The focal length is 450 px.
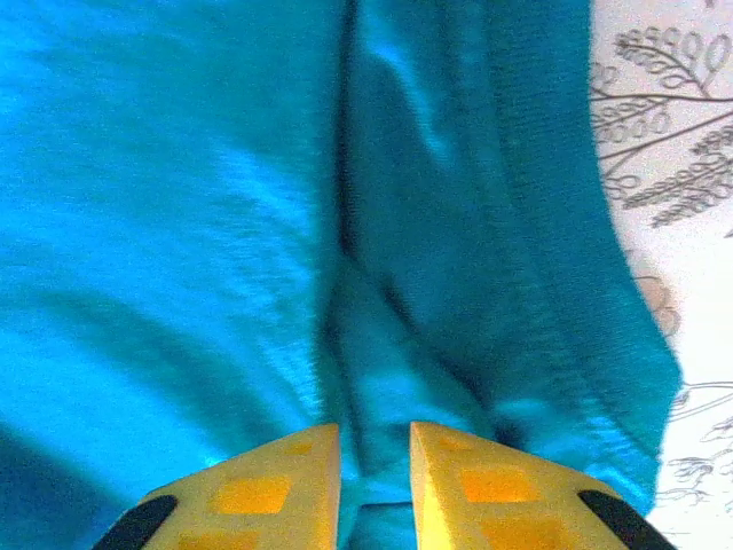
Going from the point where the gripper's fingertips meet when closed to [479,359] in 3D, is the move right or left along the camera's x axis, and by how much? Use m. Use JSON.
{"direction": "right", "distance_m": 0.023}

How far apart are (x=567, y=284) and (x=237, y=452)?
85mm

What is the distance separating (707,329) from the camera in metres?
0.093

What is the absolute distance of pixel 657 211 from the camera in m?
0.082

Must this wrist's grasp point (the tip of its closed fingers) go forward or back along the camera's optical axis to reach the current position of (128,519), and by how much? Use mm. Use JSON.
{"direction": "back", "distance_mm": 35}

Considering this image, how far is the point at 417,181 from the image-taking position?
8.1 centimetres

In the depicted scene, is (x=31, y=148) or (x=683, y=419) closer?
(x=31, y=148)

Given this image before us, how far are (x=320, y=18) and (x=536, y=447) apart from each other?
0.329 feet

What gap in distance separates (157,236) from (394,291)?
48 millimetres

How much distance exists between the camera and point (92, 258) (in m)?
0.091

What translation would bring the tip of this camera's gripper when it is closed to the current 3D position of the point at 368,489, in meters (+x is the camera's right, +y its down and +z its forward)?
(-0.002, 0.020, 0.021)

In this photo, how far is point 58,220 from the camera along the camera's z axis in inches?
3.42

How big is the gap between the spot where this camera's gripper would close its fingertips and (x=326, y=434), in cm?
1.4

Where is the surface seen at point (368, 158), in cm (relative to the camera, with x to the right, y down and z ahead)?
(0.0, -2.1, 7.9)

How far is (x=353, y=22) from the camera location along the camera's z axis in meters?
0.071

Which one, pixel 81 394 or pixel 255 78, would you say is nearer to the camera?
pixel 255 78

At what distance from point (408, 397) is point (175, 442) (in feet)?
0.193

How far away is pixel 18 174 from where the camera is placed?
83mm

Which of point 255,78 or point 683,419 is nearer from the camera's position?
point 255,78

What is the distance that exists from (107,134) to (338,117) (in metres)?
0.043

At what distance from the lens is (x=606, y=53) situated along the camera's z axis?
7.1cm

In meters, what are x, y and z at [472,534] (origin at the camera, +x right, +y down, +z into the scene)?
(0.013, 0.032, 0.054)

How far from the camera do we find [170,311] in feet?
0.314

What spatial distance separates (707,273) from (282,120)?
8.6 centimetres

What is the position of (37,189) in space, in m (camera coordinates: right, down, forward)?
(-0.063, -0.016, 0.084)
